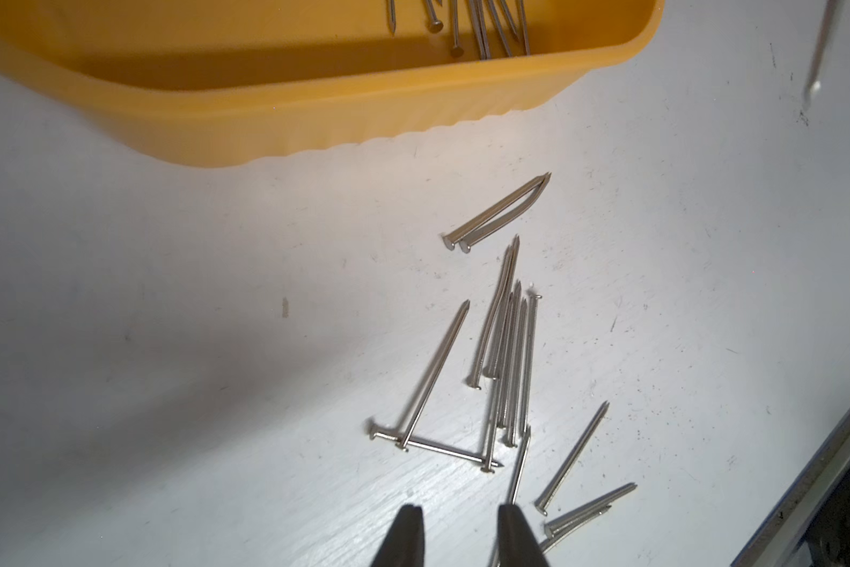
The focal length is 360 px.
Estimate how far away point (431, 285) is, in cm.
17.9
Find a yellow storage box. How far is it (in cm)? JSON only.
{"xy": [301, 59], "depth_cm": 15.4}
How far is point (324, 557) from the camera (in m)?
0.154
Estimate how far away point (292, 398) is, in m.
0.150
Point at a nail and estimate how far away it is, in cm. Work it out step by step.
Location: (544, 500)
Edges: (539, 510), (600, 405)
Apparent size = √((600 − 539)² + (510 − 405)²) = 121 px
True size ≈ 6.9 cm
Depth = focal length × true size ÷ apparent size = 360 × 6.9 ÷ 121 = 20.5 cm
